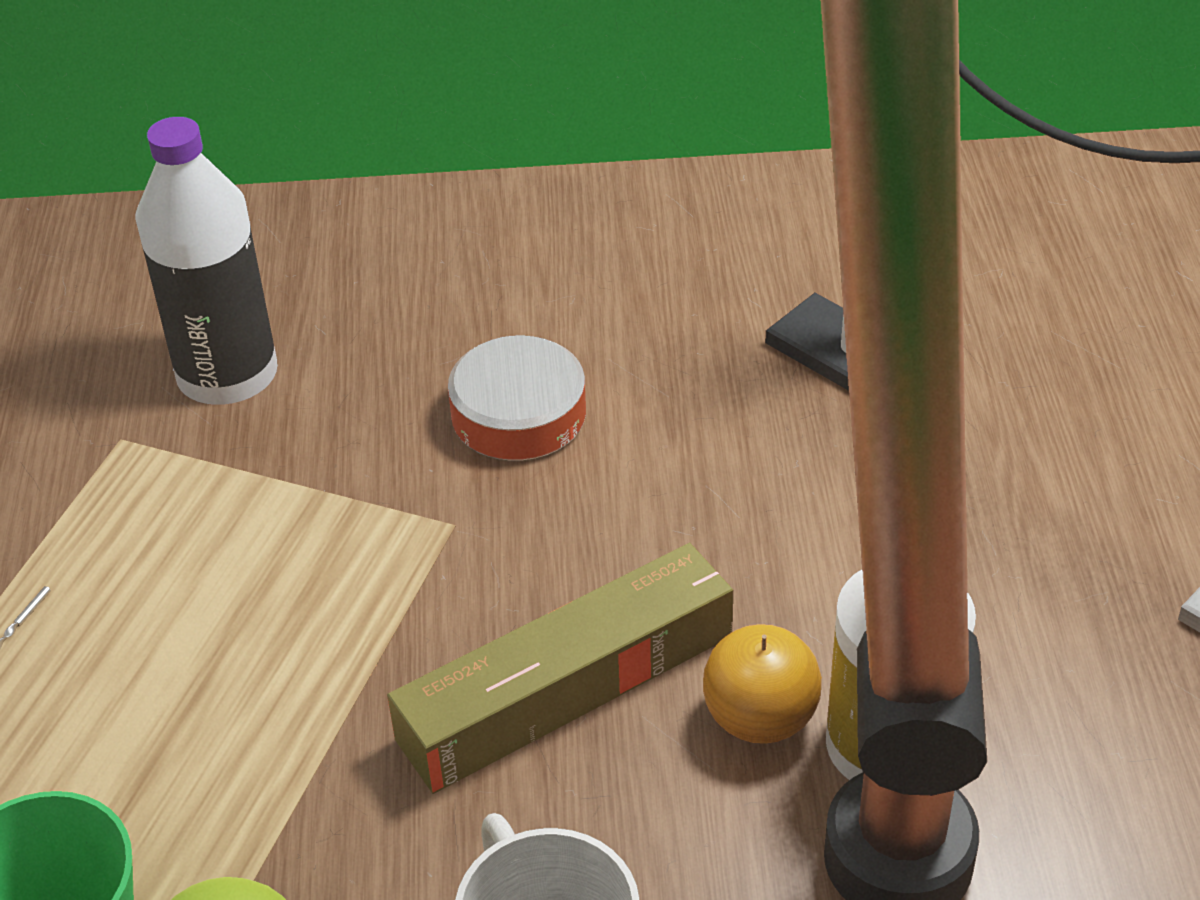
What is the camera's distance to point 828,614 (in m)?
1.105

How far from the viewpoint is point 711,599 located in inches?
41.76

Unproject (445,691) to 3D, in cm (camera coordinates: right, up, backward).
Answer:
(-8.1, -12.7, -102.1)

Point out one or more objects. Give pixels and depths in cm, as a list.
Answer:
- can (517, 398): 118.8 cm

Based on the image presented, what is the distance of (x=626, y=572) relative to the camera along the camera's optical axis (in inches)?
44.56

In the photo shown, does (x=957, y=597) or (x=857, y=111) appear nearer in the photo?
(x=857, y=111)

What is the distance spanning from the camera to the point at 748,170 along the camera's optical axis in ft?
4.600

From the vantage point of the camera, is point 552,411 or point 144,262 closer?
point 552,411

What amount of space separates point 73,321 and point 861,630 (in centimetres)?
62.5

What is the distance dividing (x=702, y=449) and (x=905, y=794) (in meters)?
0.356

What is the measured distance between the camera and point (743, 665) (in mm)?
1009

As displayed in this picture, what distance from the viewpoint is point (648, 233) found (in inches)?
53.32

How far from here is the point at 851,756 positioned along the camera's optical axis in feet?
3.311

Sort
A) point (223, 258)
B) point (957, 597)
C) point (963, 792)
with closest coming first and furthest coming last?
point (957, 597) → point (963, 792) → point (223, 258)

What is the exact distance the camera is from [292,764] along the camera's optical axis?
1041 millimetres

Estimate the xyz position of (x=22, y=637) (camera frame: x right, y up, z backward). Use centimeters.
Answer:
(-33.0, -10.7, -110.9)

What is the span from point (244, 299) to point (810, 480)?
1.200 ft

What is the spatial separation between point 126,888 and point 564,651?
0.261 meters
